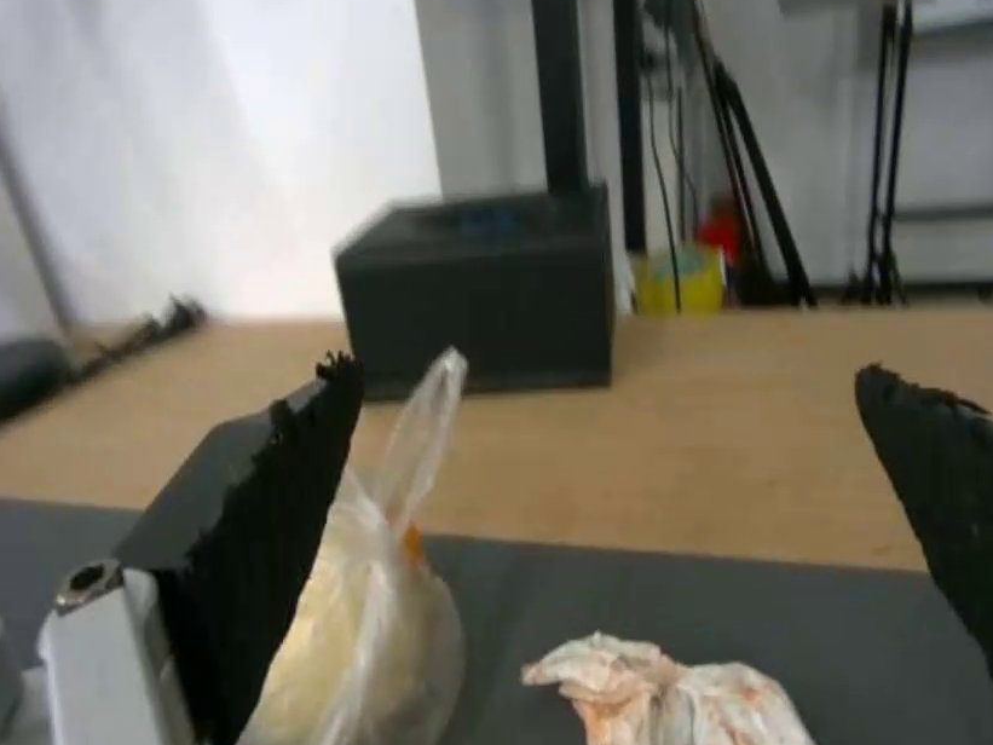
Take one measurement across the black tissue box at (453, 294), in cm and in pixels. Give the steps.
Physical size ≈ 19.2 cm
Edges: (343, 302), (612, 284)
Size in the image = √((612 − 343)² + (302 − 284)²) = 270 px
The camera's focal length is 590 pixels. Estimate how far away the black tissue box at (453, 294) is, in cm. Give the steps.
Distance = focal length × physical size / size in the image = 590 × 19.2 / 270 = 42.0 cm
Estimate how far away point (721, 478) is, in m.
0.341
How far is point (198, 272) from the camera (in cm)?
67.1
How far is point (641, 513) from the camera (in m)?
0.326
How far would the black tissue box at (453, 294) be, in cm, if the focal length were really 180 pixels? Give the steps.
Distance = focal length × physical size / size in the image = 180 × 19.2 / 270 = 12.8 cm
